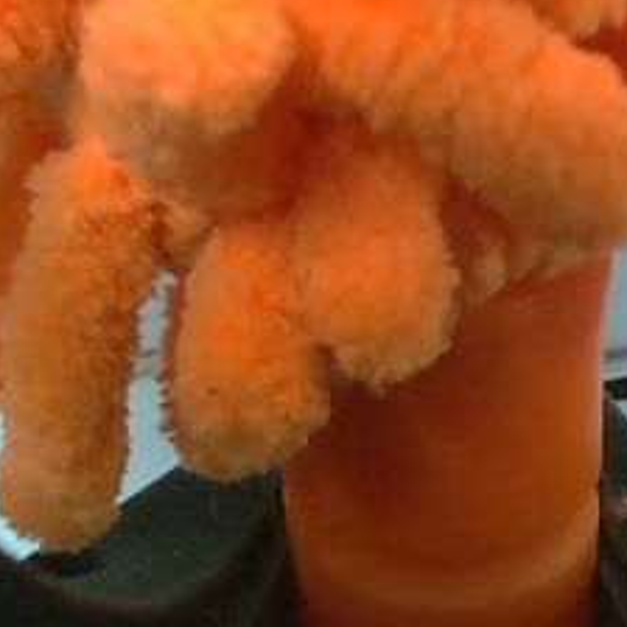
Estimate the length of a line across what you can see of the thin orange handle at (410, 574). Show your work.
True size ≈ 2.1 cm
Opposite edges: (295, 568), (591, 584)
Size in pixels = √((591 - 295)² + (584 - 568)²) = 296 px
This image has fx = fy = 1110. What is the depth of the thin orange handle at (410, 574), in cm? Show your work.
Distance from the camera = focal length · true size / size in pixels = 1110 · 2.1 / 296 = 7.9 cm
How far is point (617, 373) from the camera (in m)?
0.447
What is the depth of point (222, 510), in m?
0.085
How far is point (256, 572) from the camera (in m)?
0.075
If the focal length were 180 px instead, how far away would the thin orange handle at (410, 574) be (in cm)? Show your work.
Distance from the camera = focal length · true size / size in pixels = 180 · 2.1 / 296 = 1.3 cm
